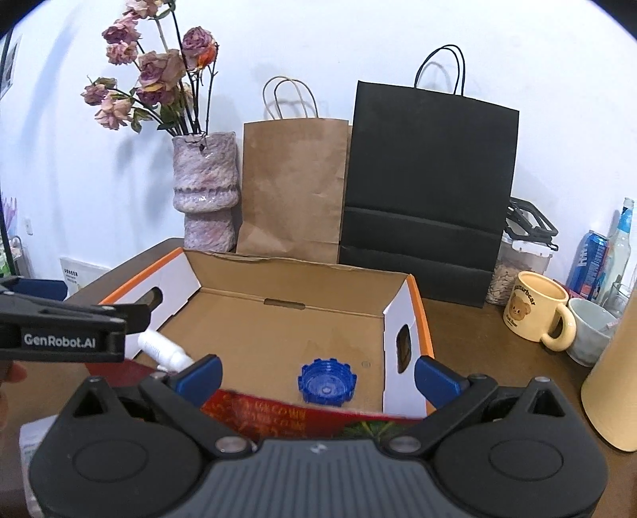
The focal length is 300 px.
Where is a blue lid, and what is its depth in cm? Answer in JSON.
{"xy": [326, 382], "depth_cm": 26.5}
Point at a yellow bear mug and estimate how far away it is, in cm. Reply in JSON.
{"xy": [536, 308], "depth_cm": 34.5}
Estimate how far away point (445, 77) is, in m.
0.398
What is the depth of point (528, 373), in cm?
30.2
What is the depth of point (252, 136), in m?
0.501
